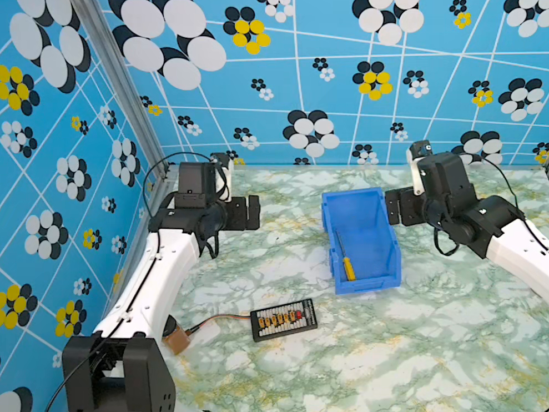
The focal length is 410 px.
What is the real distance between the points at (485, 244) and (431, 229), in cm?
53.0
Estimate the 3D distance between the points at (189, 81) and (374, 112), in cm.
49.1
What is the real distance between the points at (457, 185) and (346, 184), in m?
0.60
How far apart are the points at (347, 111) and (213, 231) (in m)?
0.60
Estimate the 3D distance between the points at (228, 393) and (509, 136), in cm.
98.6
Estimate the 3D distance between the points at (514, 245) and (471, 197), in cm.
11.2
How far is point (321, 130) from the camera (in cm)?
117.0
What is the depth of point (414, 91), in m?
1.07
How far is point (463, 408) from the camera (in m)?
0.81
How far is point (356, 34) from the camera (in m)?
0.95
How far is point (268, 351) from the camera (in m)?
0.89
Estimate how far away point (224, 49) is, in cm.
98.1
